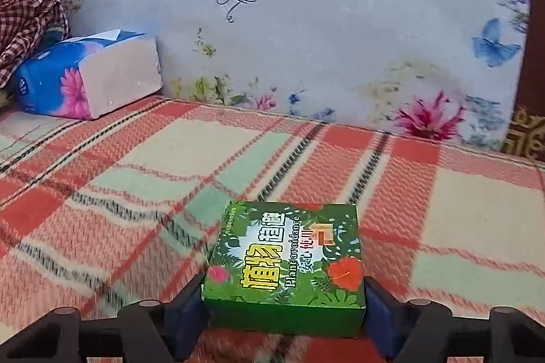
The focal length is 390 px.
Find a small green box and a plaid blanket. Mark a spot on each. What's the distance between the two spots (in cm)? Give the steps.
Small green box: pixel (287, 272), depth ~ 12.9 cm
Plaid blanket: pixel (46, 223), depth ~ 18.7 cm
Difference in the image plane ~ 13.5 cm
Depth difference = 18.7 - 12.9 = 5.8 cm
Total distance = sqrt(difference in the image plane**2 + depth difference**2) = sqrt(13.5**2 + 5.8**2) = 14.7 cm
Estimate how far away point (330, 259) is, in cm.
13.4
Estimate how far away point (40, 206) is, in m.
0.200
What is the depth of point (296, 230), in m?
0.145
